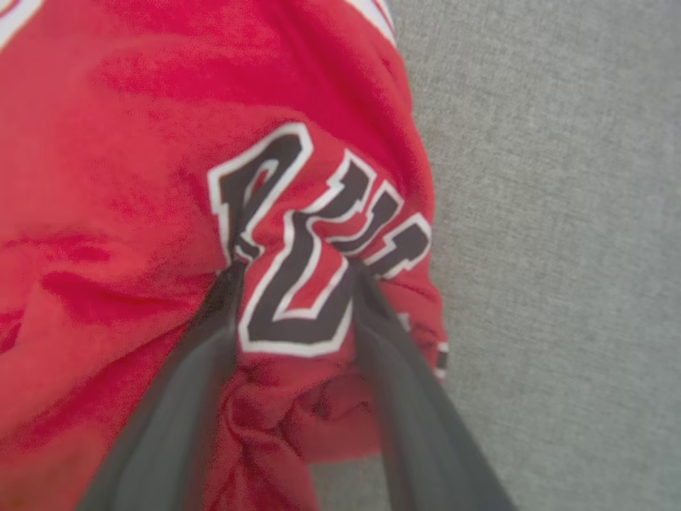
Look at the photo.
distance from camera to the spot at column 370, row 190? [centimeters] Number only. 9
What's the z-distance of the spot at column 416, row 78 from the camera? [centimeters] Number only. 9
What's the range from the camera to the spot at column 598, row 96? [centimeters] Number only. 10
